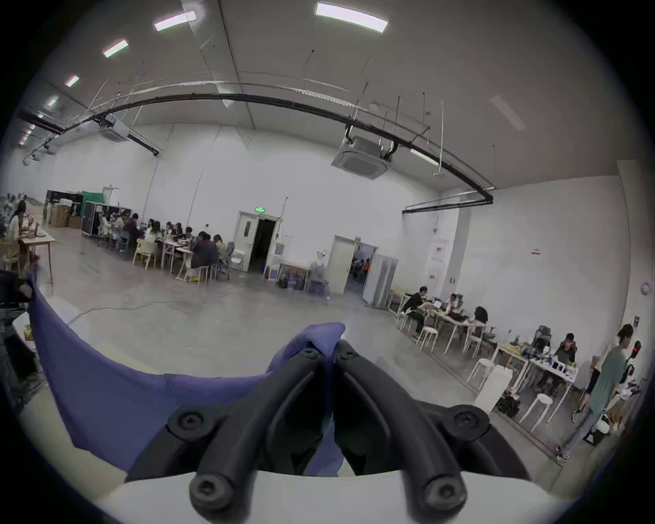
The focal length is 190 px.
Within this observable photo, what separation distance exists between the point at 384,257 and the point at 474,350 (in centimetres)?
417.5

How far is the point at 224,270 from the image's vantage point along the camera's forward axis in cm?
566.2

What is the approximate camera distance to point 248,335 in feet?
8.837

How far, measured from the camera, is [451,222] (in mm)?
6753

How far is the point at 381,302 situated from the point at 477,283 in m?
3.754

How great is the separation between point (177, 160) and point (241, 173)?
2.968 metres

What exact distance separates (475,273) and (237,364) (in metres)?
7.758

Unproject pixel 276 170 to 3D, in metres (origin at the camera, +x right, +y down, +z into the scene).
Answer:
(-1.866, -3.331, 6.410)

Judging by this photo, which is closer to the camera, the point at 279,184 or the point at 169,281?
the point at 169,281

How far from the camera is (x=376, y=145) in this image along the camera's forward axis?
306.7 cm

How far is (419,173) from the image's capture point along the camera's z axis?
6.674m

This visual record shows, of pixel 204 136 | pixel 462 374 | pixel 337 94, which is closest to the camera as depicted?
pixel 462 374

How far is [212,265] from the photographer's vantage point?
456.3 centimetres

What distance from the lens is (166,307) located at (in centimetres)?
242.7

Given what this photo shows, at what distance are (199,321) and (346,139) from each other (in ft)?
12.906

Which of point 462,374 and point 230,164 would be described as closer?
point 462,374

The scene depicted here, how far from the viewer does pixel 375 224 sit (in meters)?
7.339

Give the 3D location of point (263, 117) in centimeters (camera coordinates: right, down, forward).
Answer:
(-219.1, -495.1, 522.7)

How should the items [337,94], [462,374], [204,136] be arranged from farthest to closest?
[204,136] > [337,94] > [462,374]

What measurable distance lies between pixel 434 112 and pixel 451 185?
4.275 meters

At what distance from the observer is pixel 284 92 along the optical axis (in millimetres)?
3760

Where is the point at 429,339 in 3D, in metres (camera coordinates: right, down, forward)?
(2.506, 1.894, 4.107)
